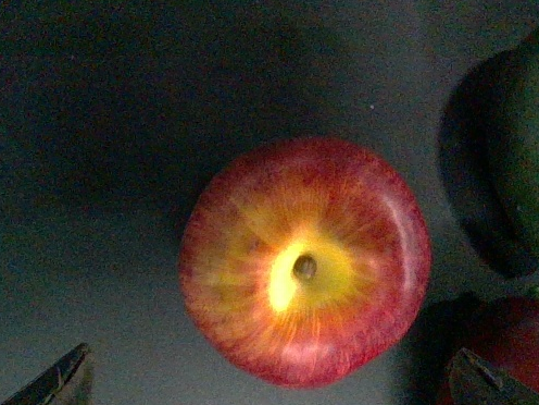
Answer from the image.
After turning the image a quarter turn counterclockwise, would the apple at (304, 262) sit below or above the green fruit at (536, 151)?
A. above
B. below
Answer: B. below
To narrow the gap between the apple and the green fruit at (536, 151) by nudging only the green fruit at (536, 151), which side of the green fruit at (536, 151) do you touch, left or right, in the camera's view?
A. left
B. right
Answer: B. right
